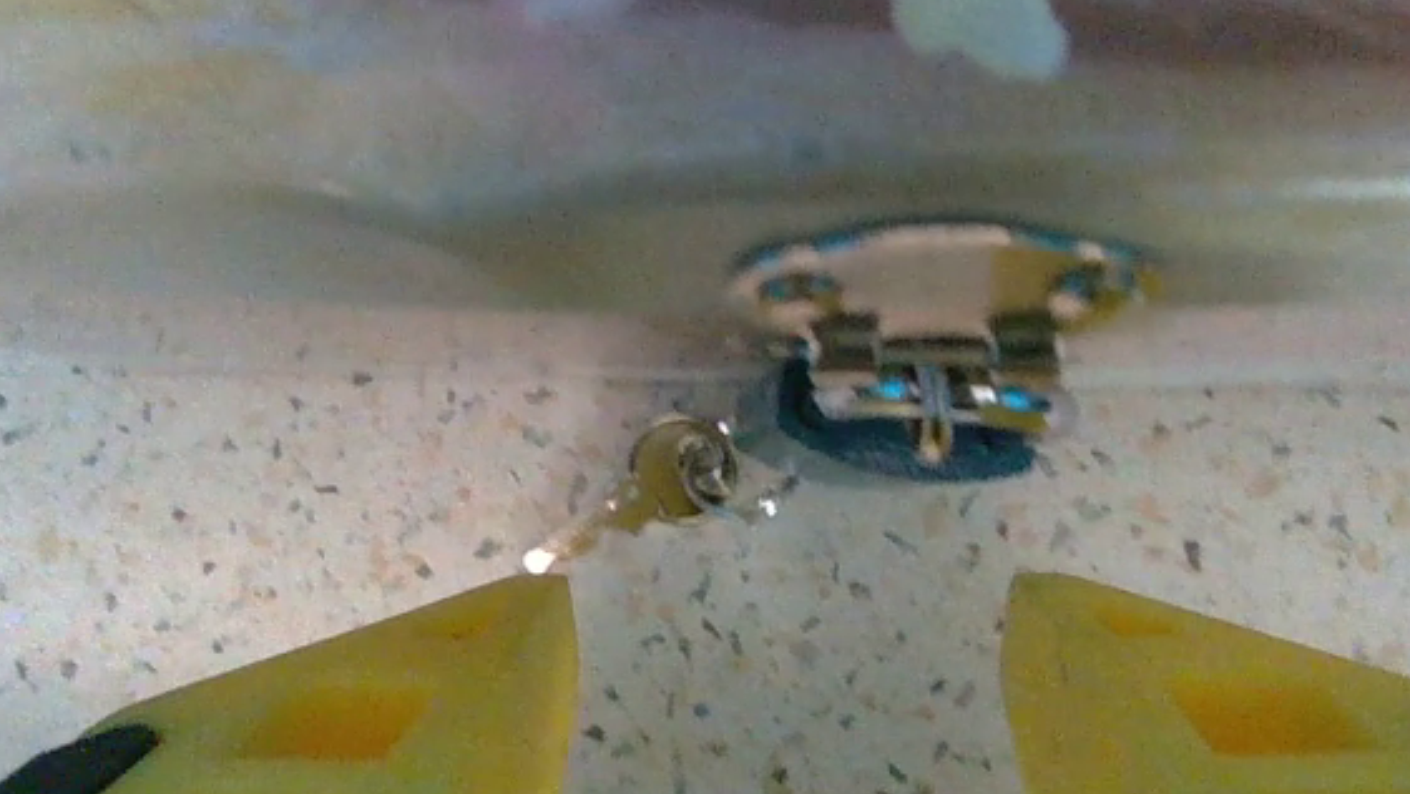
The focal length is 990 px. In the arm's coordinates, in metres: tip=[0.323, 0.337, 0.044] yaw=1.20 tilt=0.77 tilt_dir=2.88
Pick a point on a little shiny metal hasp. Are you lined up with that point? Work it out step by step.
Little shiny metal hasp: pixel (933, 297)
Spot straight below the gripper: (811, 613)
Gap right in the image: about 0.014 m
Gap up in the image: about 0.020 m
Image right, in the arm's axes = (cos(yaw), sin(yaw)) = (cos(1.20), sin(1.20)) = (0.362, 0.932)
Image up, in the arm's axes = (-sin(yaw), cos(yaw)) = (-0.932, 0.362)
Move = gap right * image right + gap up * image up = 0.014 * (0.362, 0.932) + 0.020 * (-0.932, 0.362) = (-0.014, 0.020) m
New position = tip + move = (0.323, 0.337) + (-0.014, 0.020) = (0.309, 0.357) m
Distance to move = sqrt((-0.014)^2 + 0.020^2) = 0.024 m
Lined up (within 0.02 m)? 0.024 >= 0.02, so no
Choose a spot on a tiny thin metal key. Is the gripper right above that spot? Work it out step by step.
Tiny thin metal key: pixel (649, 491)
Spot straight below the gripper: (811, 613)
Gap right in the image: about -0.021 m
Gap up in the image: about 0.014 m
Image right, in the arm's axes = (cos(yaw), sin(yaw)) = (cos(1.20), sin(1.20)) = (0.362, 0.932)
Image up, in the arm's axes = (-sin(yaw), cos(yaw)) = (-0.932, 0.362)
Move = gap right * image right + gap up * image up = -0.021 * (0.362, 0.932) + 0.014 * (-0.932, 0.362) = (-0.021, -0.015) m
New position = tip + move = (0.323, 0.337) + (-0.021, -0.015) = (0.302, 0.322) m
Distance to move = sqrt((-0.021)^2 + (-0.015)^2) = 0.026 m
Lined up (within 0.02 m)? 0.026 >= 0.02, so no
